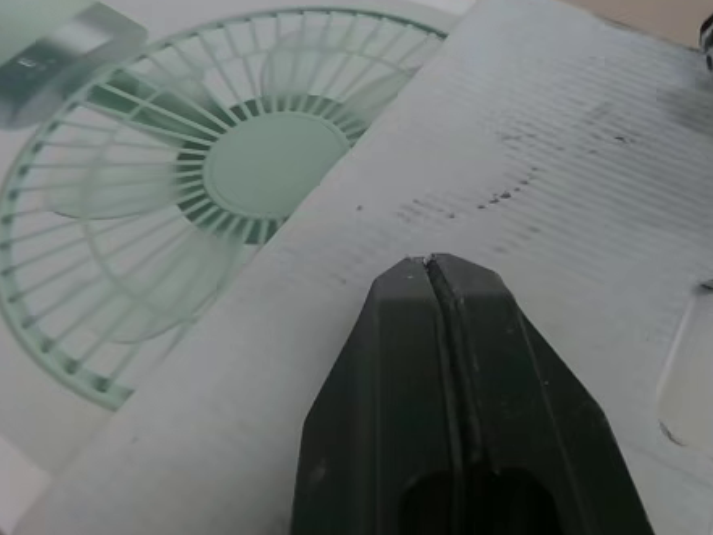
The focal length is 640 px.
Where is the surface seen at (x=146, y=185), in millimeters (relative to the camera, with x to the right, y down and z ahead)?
(-42, -17, 129)

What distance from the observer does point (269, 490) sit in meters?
0.088

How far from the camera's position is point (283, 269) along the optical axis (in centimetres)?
11.0

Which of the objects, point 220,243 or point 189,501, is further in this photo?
point 220,243

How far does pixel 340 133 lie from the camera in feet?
0.434

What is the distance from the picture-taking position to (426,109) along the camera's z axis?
0.132 m

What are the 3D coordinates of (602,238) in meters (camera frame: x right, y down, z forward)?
(0.043, -0.005, 0.110)

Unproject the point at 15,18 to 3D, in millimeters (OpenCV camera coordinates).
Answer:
(-89, -65, 169)

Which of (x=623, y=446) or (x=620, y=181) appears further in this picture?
(x=620, y=181)

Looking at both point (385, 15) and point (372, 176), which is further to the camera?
point (385, 15)

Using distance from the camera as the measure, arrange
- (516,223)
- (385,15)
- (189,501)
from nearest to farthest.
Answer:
(189,501)
(516,223)
(385,15)

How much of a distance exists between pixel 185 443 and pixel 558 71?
10.5cm

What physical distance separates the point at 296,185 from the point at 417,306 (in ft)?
0.176

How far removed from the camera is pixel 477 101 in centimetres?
13.2

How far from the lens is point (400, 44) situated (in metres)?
0.147

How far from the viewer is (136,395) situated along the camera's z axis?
0.099 m

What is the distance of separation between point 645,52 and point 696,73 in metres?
0.012

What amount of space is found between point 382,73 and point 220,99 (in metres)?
0.036

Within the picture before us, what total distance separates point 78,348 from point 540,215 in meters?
0.082

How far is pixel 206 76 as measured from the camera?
0.483 feet

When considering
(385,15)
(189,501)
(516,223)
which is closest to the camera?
(189,501)

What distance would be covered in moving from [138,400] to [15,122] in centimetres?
8.2

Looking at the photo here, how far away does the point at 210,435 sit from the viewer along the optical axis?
9.3 cm
